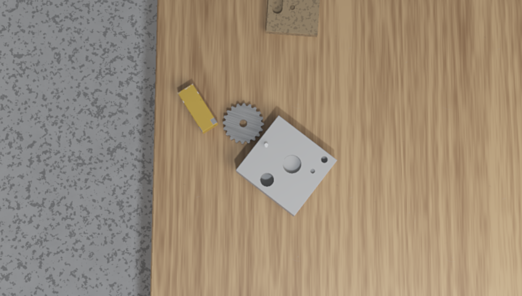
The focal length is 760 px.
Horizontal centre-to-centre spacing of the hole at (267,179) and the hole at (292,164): 37 millimetres
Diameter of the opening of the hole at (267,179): 18 millimetres
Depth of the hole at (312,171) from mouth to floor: 5 millimetres
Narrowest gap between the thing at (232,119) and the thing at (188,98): 6 millimetres
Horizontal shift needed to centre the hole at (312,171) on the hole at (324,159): 21 millimetres
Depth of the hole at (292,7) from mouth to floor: 3 millimetres
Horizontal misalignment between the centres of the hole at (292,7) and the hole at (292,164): 212 millimetres
